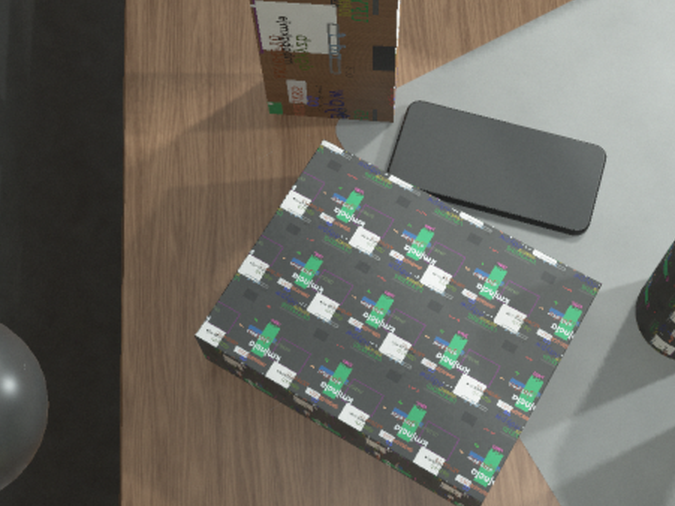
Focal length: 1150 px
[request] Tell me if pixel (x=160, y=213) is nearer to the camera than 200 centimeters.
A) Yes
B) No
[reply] A
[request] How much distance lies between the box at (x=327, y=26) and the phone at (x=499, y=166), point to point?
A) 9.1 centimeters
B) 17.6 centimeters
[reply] B
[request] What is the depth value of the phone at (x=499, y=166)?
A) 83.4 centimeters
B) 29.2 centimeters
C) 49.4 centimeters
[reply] A
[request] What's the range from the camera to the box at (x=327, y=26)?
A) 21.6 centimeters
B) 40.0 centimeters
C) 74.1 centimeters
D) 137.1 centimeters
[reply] C
